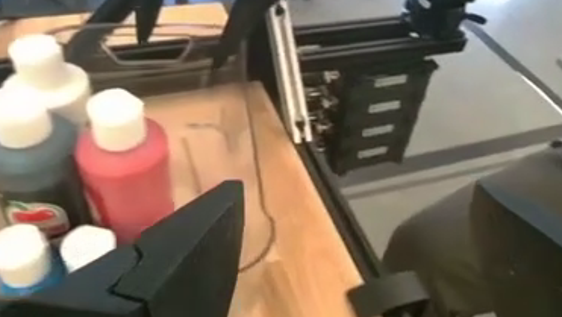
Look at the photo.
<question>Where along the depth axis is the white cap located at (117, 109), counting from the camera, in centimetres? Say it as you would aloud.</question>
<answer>Twenty-six centimetres.</answer>
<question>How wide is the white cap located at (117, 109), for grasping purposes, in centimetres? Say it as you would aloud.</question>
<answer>Three centimetres.</answer>
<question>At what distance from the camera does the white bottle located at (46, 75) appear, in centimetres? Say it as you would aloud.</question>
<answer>Twenty-nine centimetres.</answer>
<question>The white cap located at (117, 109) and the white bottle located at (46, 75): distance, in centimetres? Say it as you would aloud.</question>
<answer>Seven centimetres.</answer>
